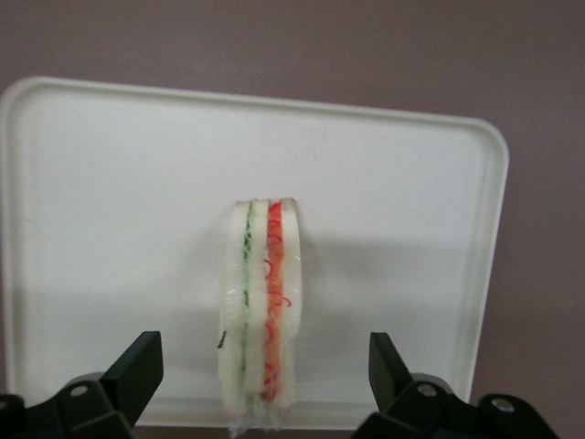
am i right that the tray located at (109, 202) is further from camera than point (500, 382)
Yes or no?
No

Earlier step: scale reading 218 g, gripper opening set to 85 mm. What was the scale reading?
The scale reading was 218 g.

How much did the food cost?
Can't tell from the photo.

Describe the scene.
A wrapped sandwich with green and reddish-orange filling layers lies on a white rectangular tray with rounded corners. The tray rests on a plain brownish surface, and two black gripper fingers reach in from the bottom corners.

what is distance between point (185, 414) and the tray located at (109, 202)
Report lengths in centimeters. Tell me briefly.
Looks like 18.9 cm.

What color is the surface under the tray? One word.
Brown

